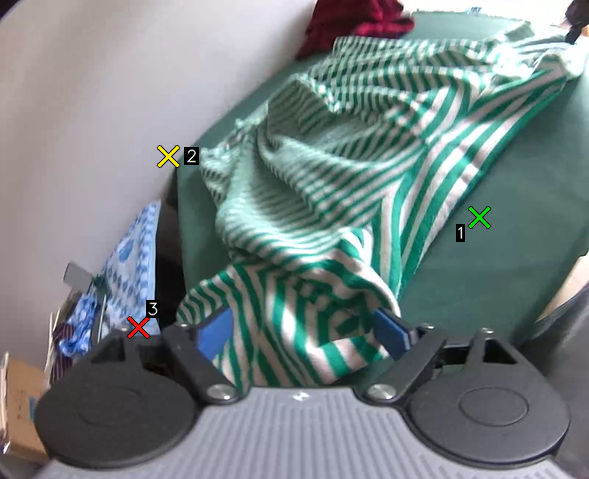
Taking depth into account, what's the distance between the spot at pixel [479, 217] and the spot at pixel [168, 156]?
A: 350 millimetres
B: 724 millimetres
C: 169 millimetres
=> B
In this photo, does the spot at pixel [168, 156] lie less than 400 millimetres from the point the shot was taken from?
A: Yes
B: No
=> B
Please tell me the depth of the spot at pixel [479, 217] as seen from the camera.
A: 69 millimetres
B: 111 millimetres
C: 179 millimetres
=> C
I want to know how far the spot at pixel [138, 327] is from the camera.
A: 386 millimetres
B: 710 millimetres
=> A
